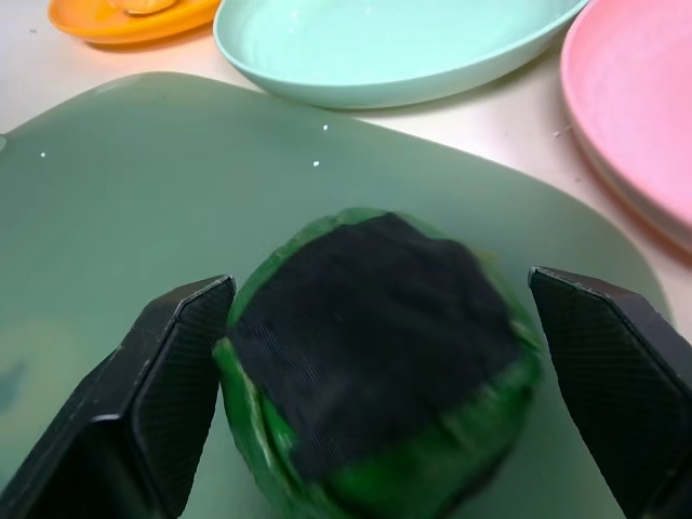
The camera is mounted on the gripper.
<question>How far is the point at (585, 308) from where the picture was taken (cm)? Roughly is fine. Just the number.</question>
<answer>8</answer>
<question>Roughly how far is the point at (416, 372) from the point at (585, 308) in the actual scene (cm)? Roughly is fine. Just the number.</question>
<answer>3</answer>
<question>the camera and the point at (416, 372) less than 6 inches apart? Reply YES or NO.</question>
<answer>YES</answer>
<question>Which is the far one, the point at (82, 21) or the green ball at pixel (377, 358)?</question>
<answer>point at (82, 21)</answer>
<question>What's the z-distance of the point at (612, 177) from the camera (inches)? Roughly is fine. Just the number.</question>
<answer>5</answer>
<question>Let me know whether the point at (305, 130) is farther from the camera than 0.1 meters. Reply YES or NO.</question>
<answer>YES</answer>
